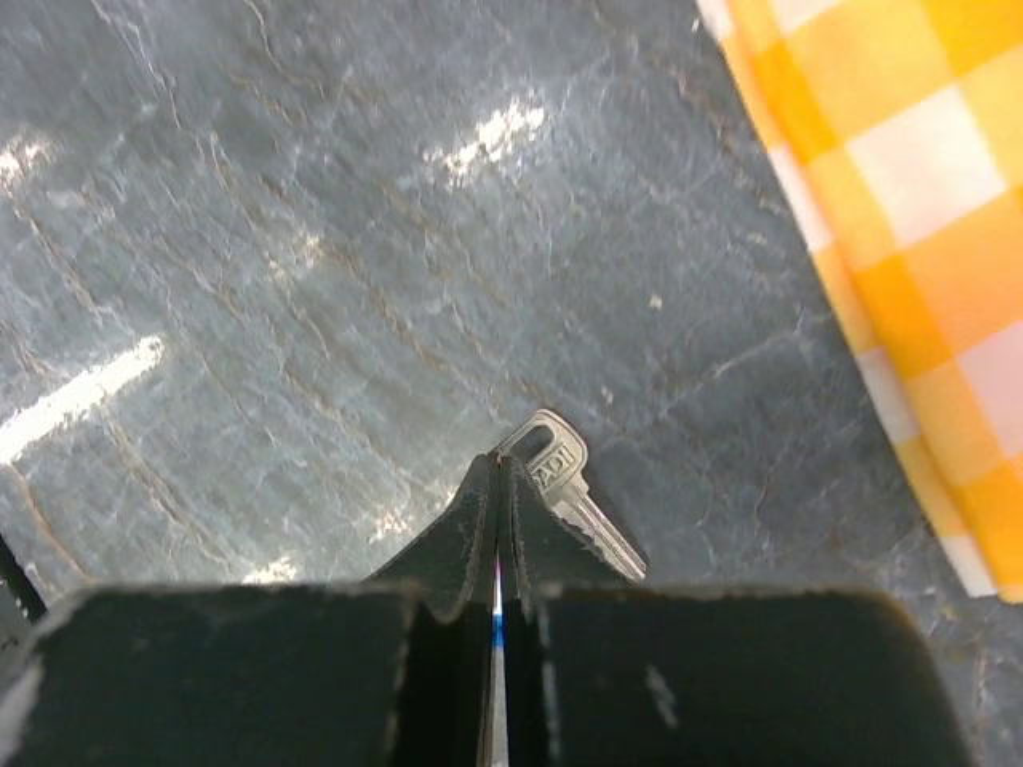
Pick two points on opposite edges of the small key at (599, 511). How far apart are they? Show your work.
Real size ≈ 4.8 cm
Endpoints: (523, 426), (643, 560)
Size in pixels = √((643 − 523)² + (560 − 426)²) = 180 px
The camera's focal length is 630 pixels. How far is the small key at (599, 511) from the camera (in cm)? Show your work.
Distance = focal length × real size / size in pixels = 630 × 4.8 / 180 = 16.8 cm
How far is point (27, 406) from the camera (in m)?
0.190
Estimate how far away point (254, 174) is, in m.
0.164
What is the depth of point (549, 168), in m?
0.151
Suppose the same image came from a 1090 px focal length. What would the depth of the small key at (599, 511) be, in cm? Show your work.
Distance = focal length × real size / size in pixels = 1090 × 4.8 / 180 = 29.1 cm
